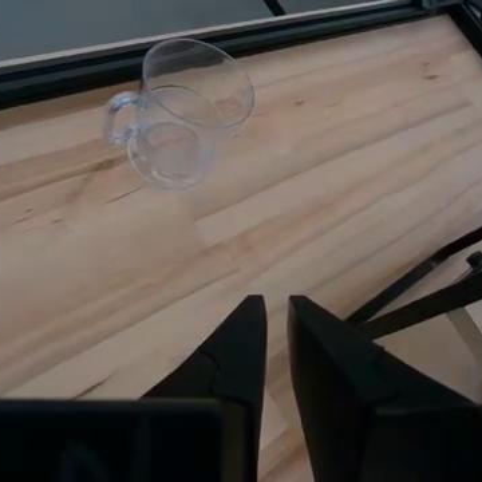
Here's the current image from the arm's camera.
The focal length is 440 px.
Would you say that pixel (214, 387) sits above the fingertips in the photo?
no
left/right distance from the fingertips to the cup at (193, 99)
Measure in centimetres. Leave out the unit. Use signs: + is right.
-4.7
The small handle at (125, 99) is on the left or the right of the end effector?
left
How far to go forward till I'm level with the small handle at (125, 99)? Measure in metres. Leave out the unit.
0.170
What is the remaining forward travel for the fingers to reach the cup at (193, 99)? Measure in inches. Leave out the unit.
10.2
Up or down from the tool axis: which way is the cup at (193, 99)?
up
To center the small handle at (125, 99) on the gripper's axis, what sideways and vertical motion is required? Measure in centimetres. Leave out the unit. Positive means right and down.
[-7.8, -4.9]
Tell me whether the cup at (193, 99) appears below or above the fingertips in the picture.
above
